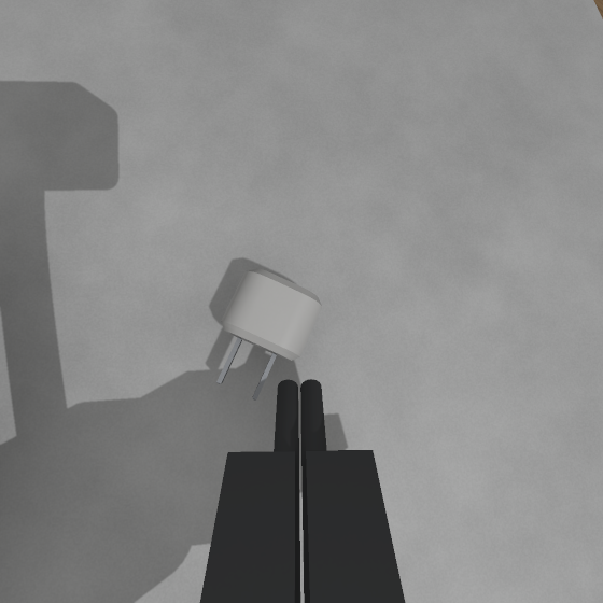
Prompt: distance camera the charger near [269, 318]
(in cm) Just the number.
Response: 12.8

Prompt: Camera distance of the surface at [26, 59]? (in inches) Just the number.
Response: 6.1

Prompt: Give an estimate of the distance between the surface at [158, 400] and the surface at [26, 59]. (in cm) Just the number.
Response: 13.9

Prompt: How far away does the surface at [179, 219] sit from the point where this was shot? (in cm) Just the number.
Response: 15.1

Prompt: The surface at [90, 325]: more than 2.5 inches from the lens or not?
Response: yes

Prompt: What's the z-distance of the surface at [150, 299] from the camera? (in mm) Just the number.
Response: 145

